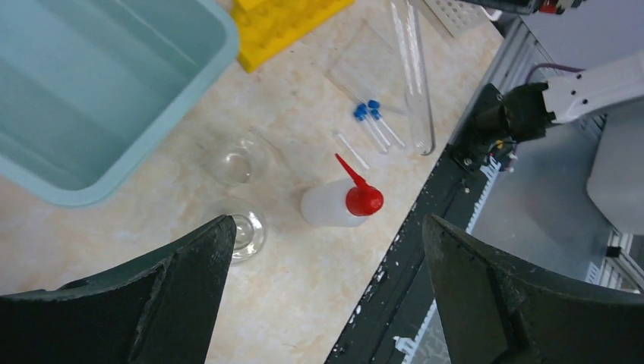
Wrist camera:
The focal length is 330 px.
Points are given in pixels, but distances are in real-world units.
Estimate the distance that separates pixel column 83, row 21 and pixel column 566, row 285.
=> 49.5cm
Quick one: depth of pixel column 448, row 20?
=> 61.7cm
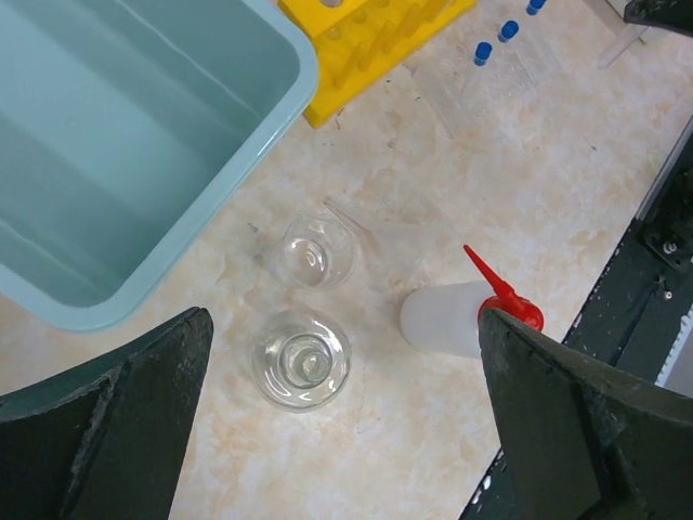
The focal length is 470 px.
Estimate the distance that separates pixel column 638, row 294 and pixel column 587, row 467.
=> 50.8cm
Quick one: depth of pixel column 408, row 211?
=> 44.7cm
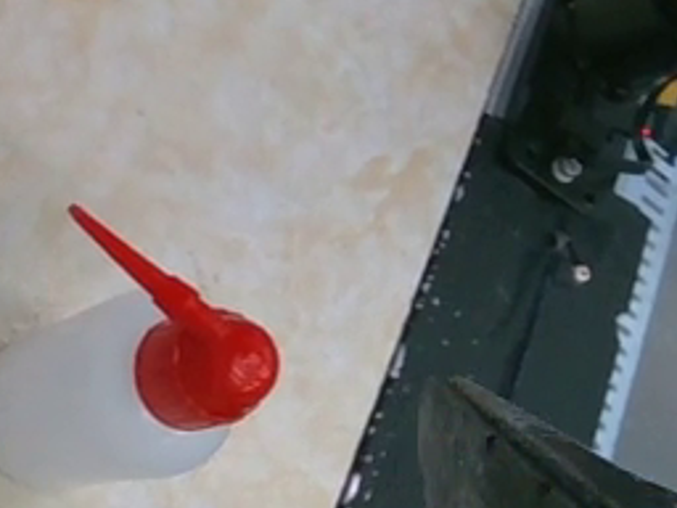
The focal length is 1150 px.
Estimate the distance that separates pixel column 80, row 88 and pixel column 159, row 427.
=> 19.4cm
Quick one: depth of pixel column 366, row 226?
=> 54.0cm
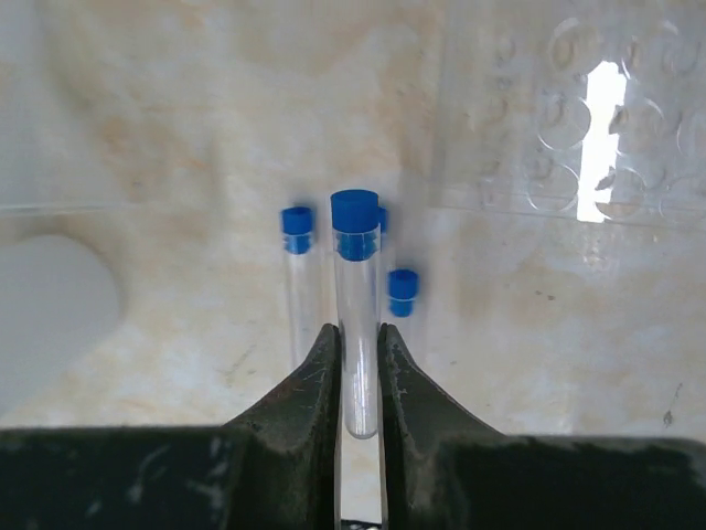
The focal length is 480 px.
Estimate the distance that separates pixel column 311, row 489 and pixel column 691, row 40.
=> 17.4cm
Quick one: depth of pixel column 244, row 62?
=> 18.2cm
